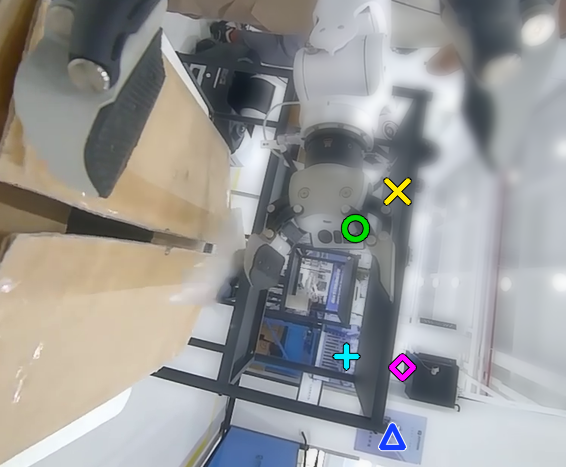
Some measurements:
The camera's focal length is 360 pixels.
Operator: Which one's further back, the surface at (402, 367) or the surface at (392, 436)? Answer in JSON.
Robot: {"result": "surface at (402, 367)"}
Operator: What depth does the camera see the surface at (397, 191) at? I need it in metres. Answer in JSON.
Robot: {"result_m": 0.888}
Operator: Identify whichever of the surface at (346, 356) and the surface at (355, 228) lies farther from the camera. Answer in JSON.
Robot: {"result": "surface at (346, 356)"}
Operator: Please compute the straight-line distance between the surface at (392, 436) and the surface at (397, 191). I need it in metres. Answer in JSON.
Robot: {"result_m": 3.683}
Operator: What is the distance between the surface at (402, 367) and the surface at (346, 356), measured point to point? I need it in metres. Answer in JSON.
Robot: {"result_m": 1.439}
